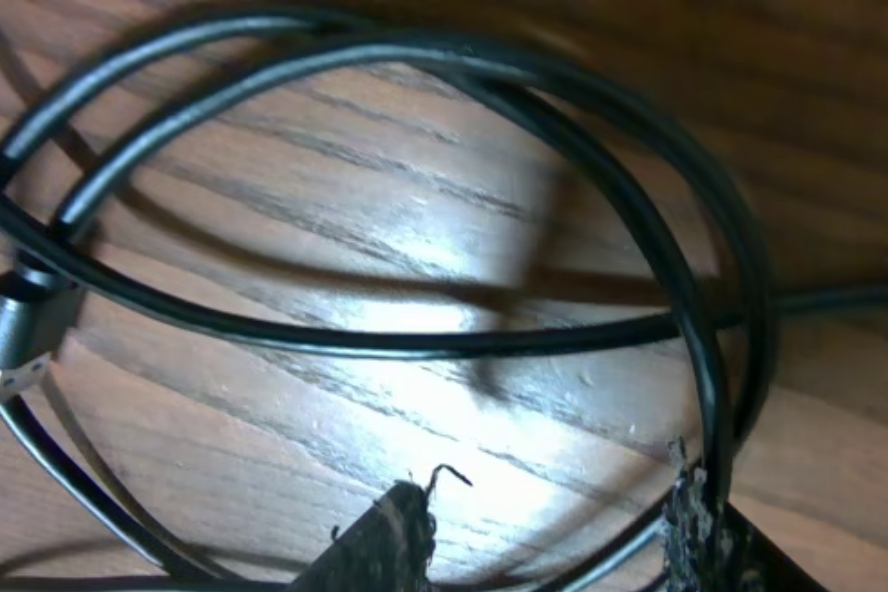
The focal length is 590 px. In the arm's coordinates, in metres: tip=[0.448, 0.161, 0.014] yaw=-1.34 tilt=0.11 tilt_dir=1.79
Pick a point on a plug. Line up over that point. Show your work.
Plug: at (33, 306)
Spot straight below the gripper: (544, 450)
Gap right in the image ≈ -0.093 m
Gap up in the image ≈ 0.030 m
Image right, in the arm's axes = (cos(yaw), sin(yaw)) = (cos(-1.34), sin(-1.34)) = (0.229, -0.973)
Image up, in the arm's axes = (-sin(yaw), cos(yaw)) = (0.973, 0.229)
Move = gap right × image right + gap up × image up = -0.093 × (0.229, -0.973) + 0.030 × (0.973, 0.229) = (0.008, 0.097) m
Target = tip + move = (0.448, 0.161) + (0.008, 0.097) = (0.456, 0.258) m
Length of the move = √(0.008² + 0.097²) = 0.097 m
Already lined up (within 0.02 m)? 0.097 ≥ 0.02, so no
